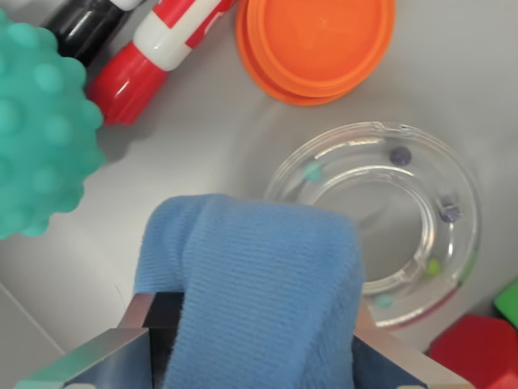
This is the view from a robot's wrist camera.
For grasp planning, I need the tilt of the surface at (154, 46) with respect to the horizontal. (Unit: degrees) 9 degrees.
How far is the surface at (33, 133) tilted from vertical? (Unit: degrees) 39 degrees.
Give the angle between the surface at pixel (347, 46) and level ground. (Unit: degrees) 13 degrees.
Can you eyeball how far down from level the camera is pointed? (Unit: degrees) 76 degrees.
